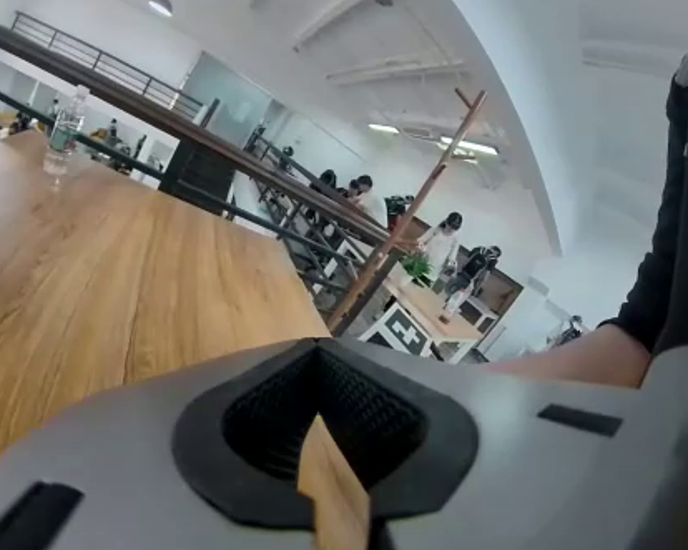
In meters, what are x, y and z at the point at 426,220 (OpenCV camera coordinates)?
(1.574, -0.995, 4.632)

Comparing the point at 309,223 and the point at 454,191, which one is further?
the point at 454,191

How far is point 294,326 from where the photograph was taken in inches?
23.26

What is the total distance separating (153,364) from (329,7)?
15.267 ft

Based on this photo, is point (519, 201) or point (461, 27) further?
point (519, 201)

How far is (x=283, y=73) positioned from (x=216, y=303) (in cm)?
571.6

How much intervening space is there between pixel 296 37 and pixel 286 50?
37.7 cm

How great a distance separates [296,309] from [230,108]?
229.09 inches

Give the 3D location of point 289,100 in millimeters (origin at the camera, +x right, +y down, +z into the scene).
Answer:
(-1155, -3813, 4584)

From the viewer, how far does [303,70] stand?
4.221 m

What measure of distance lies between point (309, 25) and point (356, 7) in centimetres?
146.1

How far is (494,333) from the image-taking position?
11.628 ft

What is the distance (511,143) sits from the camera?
1473 mm

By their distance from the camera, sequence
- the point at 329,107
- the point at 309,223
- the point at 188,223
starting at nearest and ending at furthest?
1. the point at 188,223
2. the point at 309,223
3. the point at 329,107

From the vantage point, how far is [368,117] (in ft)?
16.748

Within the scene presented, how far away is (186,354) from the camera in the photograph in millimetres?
359

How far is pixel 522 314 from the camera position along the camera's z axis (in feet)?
10.841

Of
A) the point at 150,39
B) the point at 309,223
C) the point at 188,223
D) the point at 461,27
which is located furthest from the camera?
the point at 150,39

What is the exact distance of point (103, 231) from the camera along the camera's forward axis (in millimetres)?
386

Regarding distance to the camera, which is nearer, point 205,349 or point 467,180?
point 205,349

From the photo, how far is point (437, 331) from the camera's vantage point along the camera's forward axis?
1.311m

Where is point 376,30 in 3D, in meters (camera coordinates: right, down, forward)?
(0.571, -3.426, 2.545)

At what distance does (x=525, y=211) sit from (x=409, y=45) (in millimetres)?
3046
